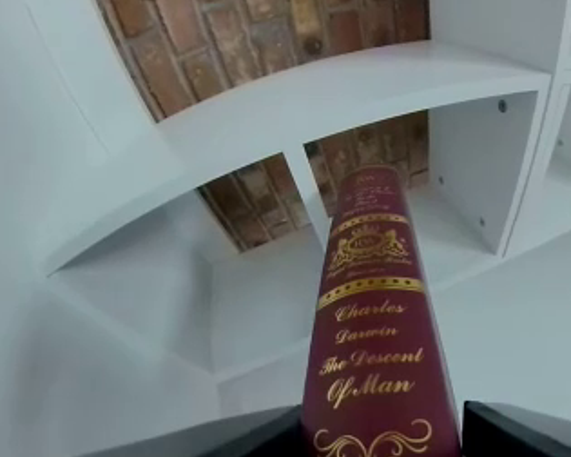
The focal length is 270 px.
is point (x=189, y=204) closer than 1000 mm to the camera
Reply YES or NO.
YES
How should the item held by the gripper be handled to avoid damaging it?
Grip it firmly but gently.
For this image, determine the depth of the book at (x=381, y=379). Answer in millimeters.
66 mm
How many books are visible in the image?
One.
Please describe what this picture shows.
A gripper holds a dark red book with gold lettering, Charles Darwin's The Descent of Man, in front of empty white shelving with a brick-patterned surface visible behind it.
